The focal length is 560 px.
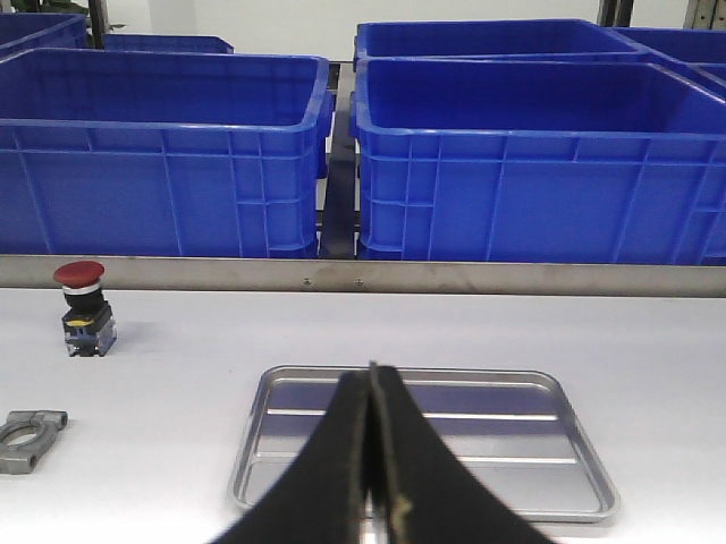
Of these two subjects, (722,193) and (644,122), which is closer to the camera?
(722,193)

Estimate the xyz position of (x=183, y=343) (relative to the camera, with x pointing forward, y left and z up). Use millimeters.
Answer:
(505, 159, -76)

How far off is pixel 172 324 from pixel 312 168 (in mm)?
210

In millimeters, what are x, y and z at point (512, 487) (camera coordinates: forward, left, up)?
(352, -95, -143)

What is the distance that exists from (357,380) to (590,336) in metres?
0.478

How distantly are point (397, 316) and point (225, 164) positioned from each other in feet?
0.745

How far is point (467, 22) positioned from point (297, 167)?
677 mm

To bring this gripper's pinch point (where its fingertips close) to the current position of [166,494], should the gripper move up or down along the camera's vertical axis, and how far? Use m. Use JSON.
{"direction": "down", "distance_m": 0.113}

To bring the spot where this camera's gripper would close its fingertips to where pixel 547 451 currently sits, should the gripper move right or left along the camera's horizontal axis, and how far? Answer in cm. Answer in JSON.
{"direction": "right", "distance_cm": 12.4}

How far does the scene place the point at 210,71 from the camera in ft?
2.624

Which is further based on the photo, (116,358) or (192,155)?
(192,155)

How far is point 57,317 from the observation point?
1.793 ft

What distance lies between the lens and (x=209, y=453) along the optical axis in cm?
37.9

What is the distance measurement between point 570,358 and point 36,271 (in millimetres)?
546

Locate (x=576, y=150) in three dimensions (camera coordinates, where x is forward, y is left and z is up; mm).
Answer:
(536, -207, 104)

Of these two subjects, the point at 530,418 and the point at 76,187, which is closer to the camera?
the point at 530,418

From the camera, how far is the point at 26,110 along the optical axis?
77.2 cm

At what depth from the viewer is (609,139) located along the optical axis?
1.735 feet

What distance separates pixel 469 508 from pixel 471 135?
49.3 cm

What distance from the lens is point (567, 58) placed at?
81.1 centimetres

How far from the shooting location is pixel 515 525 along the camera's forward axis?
0.210 ft

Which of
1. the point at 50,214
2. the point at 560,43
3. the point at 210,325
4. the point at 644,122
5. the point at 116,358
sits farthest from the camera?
the point at 560,43

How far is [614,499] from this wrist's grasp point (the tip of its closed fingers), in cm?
28.3

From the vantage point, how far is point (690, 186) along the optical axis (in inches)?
21.87

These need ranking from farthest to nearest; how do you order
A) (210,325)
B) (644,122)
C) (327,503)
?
1. (644,122)
2. (210,325)
3. (327,503)

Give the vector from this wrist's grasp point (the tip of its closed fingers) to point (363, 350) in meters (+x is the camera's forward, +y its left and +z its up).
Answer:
(0.384, -0.001, -0.050)

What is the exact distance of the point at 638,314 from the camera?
56.7 centimetres
